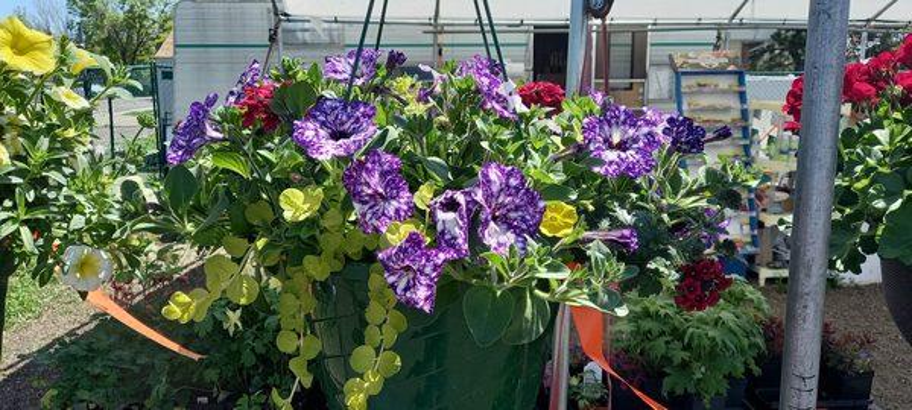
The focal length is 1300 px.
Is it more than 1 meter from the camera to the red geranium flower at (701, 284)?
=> yes
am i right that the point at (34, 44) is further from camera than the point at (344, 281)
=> yes
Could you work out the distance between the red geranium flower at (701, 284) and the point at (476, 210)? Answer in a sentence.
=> In the real scene, the red geranium flower at (701, 284) and the point at (476, 210) are separated by 0.51 meters, point to point.
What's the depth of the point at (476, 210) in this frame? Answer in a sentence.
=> The camera sees the point at (476, 210) at a depth of 1.51 meters.
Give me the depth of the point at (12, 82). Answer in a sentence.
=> In this image, the depth of the point at (12, 82) is roughly 1.96 meters.
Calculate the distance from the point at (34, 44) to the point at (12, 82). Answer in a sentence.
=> Measured in 3D, the distance from the point at (34, 44) to the point at (12, 82) is 0.10 meters.
